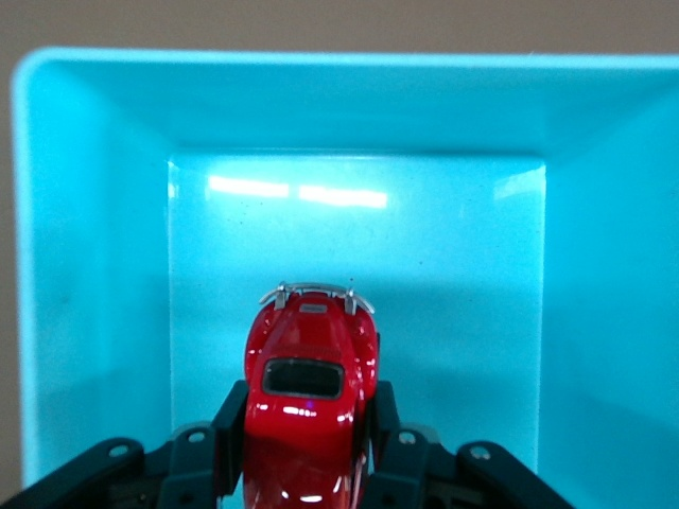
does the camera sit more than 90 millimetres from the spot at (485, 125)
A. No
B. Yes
B.
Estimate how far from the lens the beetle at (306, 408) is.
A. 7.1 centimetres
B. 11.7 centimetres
B.
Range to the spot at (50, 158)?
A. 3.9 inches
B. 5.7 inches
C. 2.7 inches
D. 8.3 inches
B.
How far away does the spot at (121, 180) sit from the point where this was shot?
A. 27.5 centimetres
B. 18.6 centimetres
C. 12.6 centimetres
B.
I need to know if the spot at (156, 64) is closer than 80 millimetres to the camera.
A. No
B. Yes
A.
